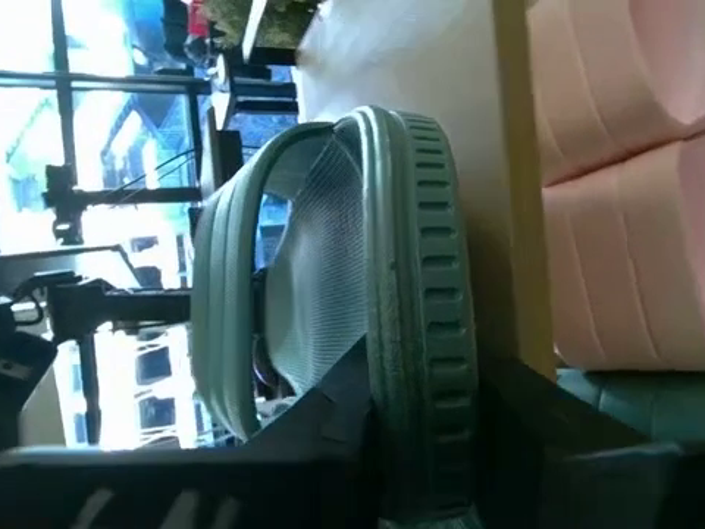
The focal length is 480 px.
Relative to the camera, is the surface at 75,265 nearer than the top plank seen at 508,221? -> no
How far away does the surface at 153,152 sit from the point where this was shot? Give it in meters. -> 3.353 m
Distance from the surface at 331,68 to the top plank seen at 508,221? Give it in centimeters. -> 15.5 cm
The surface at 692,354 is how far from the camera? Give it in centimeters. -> 19.1 cm
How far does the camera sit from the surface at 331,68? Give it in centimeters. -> 24.5 cm
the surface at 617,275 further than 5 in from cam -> yes
